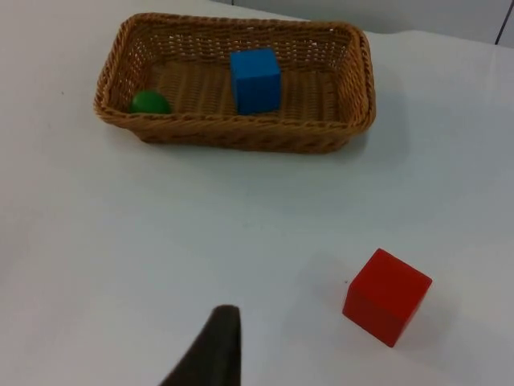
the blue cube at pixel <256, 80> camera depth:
53 centimeters
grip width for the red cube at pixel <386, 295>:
5 centimeters
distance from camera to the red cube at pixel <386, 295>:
37 centimeters
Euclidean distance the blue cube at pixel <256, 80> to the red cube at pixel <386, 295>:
27 centimeters
